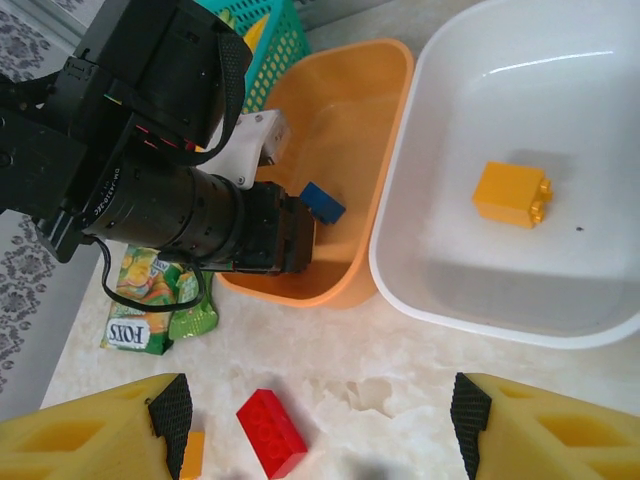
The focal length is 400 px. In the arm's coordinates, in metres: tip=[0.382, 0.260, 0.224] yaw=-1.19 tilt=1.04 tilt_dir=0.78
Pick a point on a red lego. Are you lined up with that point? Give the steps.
Red lego: pixel (278, 445)
Spot straight below the gripper: (505, 421)
Offset right in the image ≈ -0.166 m
Offset up in the image ≈ -0.012 m
Image right, in the arm's axes = (cos(yaw), sin(yaw)) = (cos(-1.19), sin(-1.19)) = (0.372, -0.928)
Image up, in the arm's axes = (-sin(yaw), cos(yaw)) = (0.928, 0.372)
Move = offset right · image right + offset up · image up = -0.166 · (0.372, -0.928) + (-0.012) · (0.928, 0.372) = (-0.073, 0.150) m
Target = tip + move = (0.382, 0.260) + (-0.073, 0.150) = (0.309, 0.410) m
Length of the move = √((-0.073)² + 0.150²) = 0.167 m
Lined up (within 0.02 m)? 0.167 ≥ 0.02, so no
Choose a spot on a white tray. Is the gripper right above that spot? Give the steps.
White tray: pixel (525, 82)
Spot straight below the gripper: (505, 421)
Offset right in the image ≈ 0.070 m
Offset up in the image ≈ 0.250 m
Image right, in the arm's axes = (cos(yaw), sin(yaw)) = (cos(-1.19), sin(-1.19)) = (0.372, -0.928)
Image up, in the arm's axes = (-sin(yaw), cos(yaw)) = (0.928, 0.372)
Move = offset right · image right + offset up · image up = 0.070 · (0.372, -0.928) + 0.250 · (0.928, 0.372) = (0.258, 0.028) m
Target = tip + move = (0.382, 0.260) + (0.258, 0.028) = (0.640, 0.288) m
Length of the move = √(0.258² + 0.028²) = 0.260 m
Lined up (within 0.02 m)? 0.260 ≥ 0.02, so no
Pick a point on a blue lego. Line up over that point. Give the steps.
Blue lego: pixel (325, 209)
Spot straight below the gripper: (505, 421)
Offset right in the image ≈ -0.112 m
Offset up in the image ≈ 0.182 m
Image right, in the arm's axes = (cos(yaw), sin(yaw)) = (cos(-1.19), sin(-1.19)) = (0.372, -0.928)
Image up, in the arm's axes = (-sin(yaw), cos(yaw)) = (0.928, 0.372)
Move = offset right · image right + offset up · image up = -0.112 · (0.372, -0.928) + 0.182 · (0.928, 0.372) = (0.127, 0.172) m
Target = tip + move = (0.382, 0.260) + (0.127, 0.172) = (0.509, 0.432) m
Length of the move = √(0.127² + 0.172²) = 0.214 m
Lined up before moving (within 0.02 m)? 0.214 ≥ 0.02, so no
